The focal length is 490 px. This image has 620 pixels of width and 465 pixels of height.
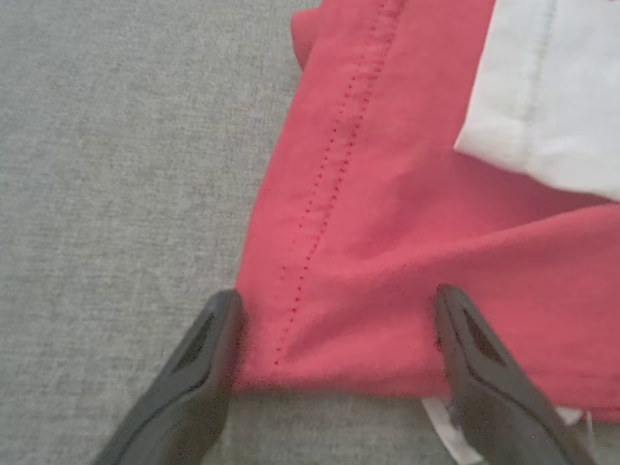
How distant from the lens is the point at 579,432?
10.0 centimetres

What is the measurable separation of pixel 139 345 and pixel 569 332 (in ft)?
0.31

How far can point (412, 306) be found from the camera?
106 mm

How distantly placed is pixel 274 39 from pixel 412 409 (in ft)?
0.46

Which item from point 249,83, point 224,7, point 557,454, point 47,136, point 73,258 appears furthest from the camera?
point 224,7

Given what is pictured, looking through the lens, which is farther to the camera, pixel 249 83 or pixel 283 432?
pixel 249 83

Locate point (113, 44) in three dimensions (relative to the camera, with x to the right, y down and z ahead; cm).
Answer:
(-6.7, -6.4, 17.3)

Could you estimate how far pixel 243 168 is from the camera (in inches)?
5.44

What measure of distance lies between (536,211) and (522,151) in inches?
0.63

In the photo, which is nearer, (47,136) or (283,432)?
(283,432)

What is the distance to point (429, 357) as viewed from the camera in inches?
3.95

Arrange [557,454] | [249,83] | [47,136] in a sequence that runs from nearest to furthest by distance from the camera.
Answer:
1. [557,454]
2. [47,136]
3. [249,83]

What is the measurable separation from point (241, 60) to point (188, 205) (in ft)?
0.23

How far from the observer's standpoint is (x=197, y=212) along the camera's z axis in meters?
0.13

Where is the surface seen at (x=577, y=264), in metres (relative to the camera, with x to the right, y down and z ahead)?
(0.062, 0.007, 0.109)

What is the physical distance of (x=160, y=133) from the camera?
14.5 cm

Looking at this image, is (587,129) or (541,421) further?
(587,129)

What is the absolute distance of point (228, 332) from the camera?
0.09m

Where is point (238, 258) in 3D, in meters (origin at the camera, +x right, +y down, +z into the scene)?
(-0.017, 0.007, 0.120)

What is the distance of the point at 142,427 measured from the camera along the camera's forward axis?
0.07 metres

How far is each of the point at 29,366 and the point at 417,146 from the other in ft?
0.32

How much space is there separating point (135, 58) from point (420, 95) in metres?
0.10

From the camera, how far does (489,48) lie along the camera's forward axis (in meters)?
0.13
